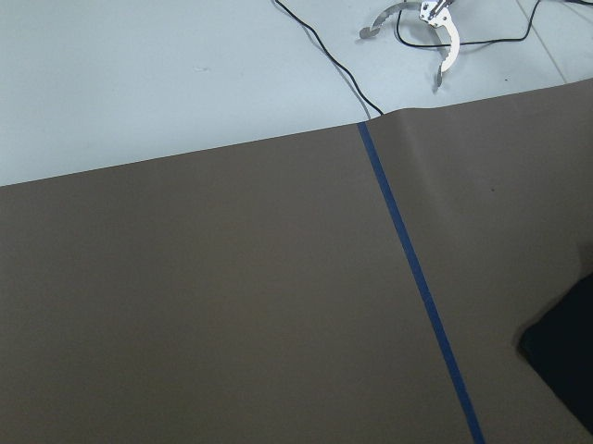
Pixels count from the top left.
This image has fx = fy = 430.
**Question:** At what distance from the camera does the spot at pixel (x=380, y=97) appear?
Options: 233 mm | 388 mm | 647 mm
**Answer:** 647 mm

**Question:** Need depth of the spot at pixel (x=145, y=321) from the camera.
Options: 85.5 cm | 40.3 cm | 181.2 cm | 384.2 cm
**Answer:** 40.3 cm

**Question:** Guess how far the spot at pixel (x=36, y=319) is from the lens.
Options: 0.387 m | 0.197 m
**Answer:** 0.387 m

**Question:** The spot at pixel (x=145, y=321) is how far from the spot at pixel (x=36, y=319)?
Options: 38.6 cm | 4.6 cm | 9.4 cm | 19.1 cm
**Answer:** 9.4 cm

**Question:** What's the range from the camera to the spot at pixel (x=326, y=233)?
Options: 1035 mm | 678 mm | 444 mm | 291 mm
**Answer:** 444 mm

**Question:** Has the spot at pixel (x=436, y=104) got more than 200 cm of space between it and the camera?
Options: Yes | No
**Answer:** No

